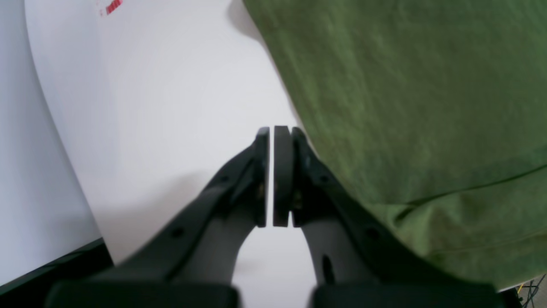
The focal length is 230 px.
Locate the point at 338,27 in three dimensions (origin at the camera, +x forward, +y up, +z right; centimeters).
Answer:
(17.4, 9.7, 4.6)

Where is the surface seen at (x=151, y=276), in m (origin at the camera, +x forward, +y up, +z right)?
(0.050, -0.026, -0.027)

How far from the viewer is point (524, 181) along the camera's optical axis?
0.15m

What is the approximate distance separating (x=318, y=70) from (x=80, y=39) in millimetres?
279

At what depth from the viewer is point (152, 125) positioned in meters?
0.25

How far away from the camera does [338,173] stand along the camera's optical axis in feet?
0.63

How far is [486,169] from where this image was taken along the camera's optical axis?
0.520 feet

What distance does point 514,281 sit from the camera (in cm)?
16.2

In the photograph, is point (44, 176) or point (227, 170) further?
point (44, 176)

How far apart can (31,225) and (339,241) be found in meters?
0.49

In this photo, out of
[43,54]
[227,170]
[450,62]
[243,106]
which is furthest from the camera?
[43,54]

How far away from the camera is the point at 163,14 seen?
22.4cm

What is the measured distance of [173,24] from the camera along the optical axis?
22.2 cm

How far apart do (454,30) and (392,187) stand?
114 mm

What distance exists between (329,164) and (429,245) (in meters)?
0.10

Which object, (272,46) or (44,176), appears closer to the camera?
(272,46)

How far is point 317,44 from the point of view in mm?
181

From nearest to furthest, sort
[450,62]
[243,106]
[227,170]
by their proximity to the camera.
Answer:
[227,170] < [450,62] < [243,106]

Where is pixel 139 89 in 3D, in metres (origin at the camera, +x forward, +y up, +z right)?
(0.249, 0.073, -0.149)

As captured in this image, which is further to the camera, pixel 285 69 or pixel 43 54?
pixel 43 54

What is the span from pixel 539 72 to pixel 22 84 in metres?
0.56

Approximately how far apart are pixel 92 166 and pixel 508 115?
409mm

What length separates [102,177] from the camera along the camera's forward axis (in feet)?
0.94
